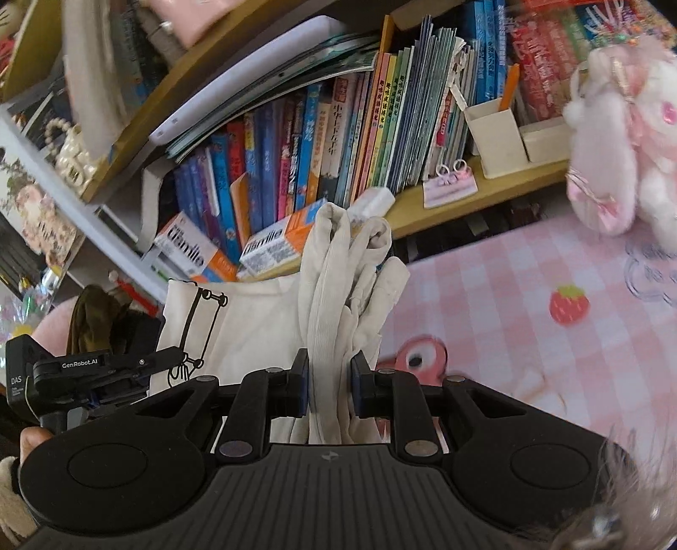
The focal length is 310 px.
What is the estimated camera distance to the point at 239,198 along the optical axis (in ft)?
1.38

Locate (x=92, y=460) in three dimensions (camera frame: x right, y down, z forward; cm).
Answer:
(-4.6, 3.5, 4.2)

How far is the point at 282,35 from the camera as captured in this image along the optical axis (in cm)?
19.2

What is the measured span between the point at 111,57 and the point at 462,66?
1.223ft

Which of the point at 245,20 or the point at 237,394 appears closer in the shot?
the point at 237,394

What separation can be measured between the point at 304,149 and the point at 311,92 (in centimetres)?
7.8

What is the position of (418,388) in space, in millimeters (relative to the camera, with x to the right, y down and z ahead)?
(26, 30, 82)

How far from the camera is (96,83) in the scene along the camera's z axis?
20.7 cm

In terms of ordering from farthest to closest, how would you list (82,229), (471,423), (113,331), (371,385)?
(113,331) → (82,229) → (371,385) → (471,423)

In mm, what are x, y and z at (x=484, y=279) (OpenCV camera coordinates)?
(154, -2, 282)

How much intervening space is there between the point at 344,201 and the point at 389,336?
0.20 metres

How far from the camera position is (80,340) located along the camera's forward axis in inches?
20.32

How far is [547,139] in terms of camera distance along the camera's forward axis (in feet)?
0.83

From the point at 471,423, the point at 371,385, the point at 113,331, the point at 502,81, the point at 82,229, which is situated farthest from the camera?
the point at 113,331

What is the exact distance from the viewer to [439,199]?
337mm

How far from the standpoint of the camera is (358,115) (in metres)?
0.34

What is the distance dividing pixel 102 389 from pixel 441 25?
0.54 m

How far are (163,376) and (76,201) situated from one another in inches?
14.46

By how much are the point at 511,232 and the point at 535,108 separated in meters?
0.15

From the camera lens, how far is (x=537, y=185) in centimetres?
27.0

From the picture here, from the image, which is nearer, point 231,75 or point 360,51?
point 231,75

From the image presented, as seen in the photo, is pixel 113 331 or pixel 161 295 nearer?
pixel 161 295

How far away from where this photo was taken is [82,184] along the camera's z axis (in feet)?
1.24
